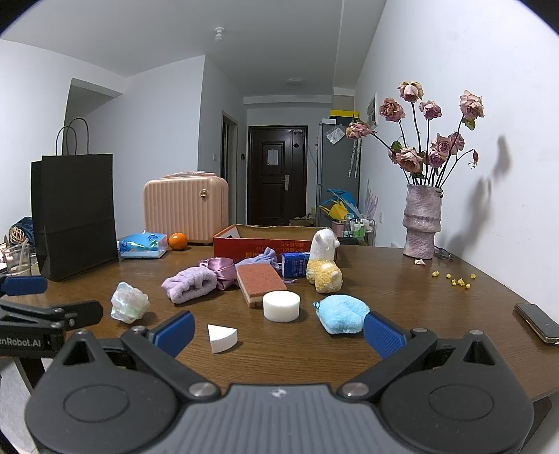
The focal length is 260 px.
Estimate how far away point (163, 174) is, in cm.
296.8
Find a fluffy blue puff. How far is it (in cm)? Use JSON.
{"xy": [340, 314], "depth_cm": 36.1}
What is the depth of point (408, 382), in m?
0.055
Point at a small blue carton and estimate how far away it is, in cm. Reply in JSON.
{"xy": [293, 262], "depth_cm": 58.4}
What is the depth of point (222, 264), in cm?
52.0
